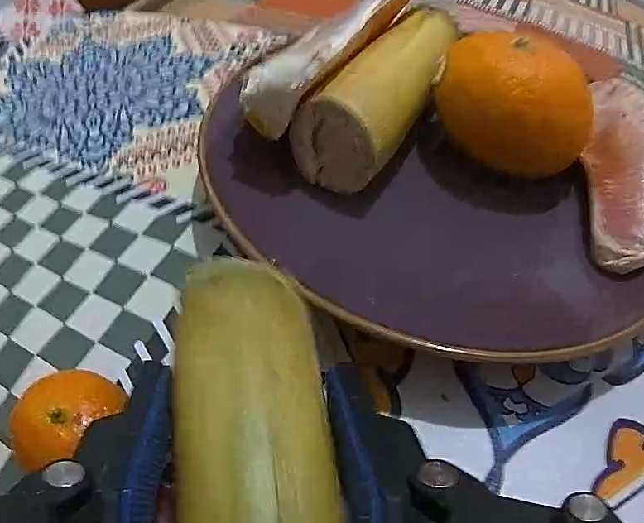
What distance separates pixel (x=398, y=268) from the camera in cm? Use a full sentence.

Pixel (x=398, y=268) appears at a camera distance of 15.9 cm.

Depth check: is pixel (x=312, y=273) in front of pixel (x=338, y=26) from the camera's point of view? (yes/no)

Yes

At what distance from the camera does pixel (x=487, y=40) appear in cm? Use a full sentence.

In this image, the depth of pixel (x=487, y=40) is roughly 17.1 cm.

